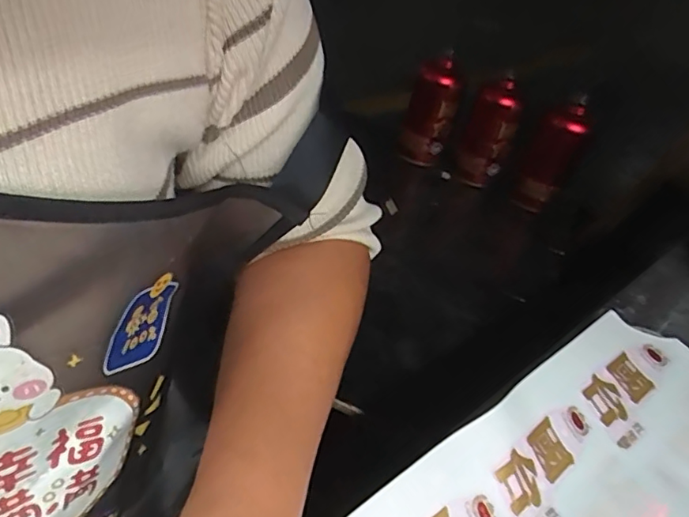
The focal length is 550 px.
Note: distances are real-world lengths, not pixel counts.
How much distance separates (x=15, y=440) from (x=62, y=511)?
56mm

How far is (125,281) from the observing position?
20.2cm

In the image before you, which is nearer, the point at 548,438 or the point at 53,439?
the point at 53,439

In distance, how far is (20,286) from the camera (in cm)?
17.4

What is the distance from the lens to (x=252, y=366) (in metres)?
0.25

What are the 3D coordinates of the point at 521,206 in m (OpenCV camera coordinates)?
(0.291, -0.085, 0.912)

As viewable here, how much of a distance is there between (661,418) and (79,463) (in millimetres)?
356

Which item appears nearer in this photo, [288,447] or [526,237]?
[288,447]

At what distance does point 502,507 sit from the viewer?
1.007ft

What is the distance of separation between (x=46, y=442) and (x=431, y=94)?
0.83 m

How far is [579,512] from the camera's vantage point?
31.8 cm

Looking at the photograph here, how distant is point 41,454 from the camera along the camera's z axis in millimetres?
211

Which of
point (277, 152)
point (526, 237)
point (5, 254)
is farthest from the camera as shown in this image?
point (526, 237)

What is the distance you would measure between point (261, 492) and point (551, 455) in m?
0.21

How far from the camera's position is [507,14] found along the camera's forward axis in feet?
2.78

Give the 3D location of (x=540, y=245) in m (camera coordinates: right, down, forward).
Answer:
(0.307, -0.020, 0.865)

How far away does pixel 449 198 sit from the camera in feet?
3.18

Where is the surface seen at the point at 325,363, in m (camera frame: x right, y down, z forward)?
(-0.010, 0.052, 0.275)

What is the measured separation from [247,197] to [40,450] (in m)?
0.13

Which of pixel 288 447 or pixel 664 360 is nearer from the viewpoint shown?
pixel 288 447

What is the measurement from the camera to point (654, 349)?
410 millimetres

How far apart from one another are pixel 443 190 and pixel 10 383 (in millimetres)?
857

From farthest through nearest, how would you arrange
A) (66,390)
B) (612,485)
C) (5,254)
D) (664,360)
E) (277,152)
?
(664,360), (612,485), (277,152), (66,390), (5,254)
